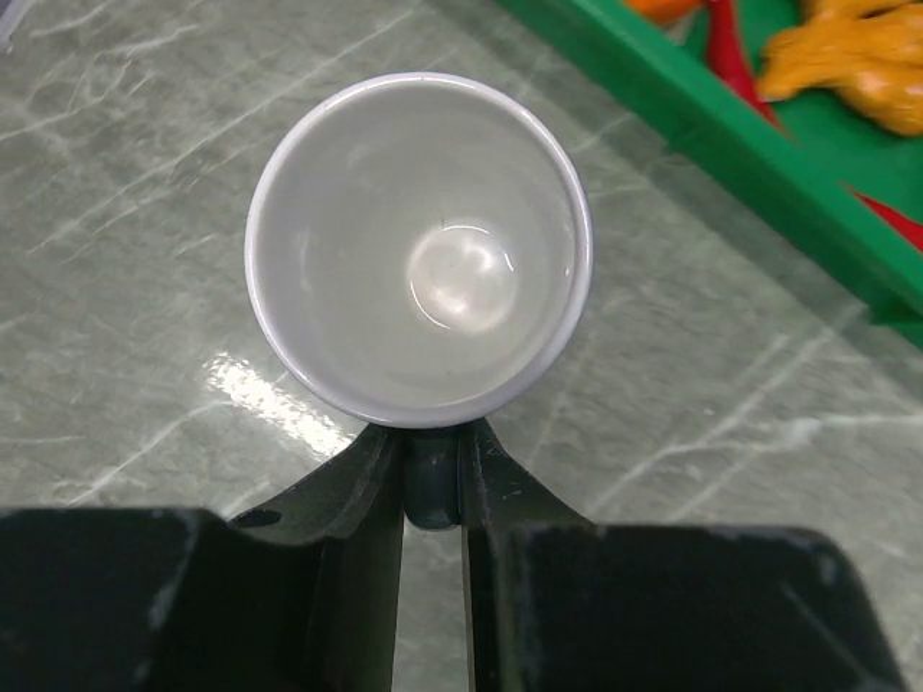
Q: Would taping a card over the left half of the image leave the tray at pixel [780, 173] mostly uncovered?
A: Yes.
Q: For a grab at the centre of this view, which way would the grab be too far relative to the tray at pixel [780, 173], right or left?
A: Left.
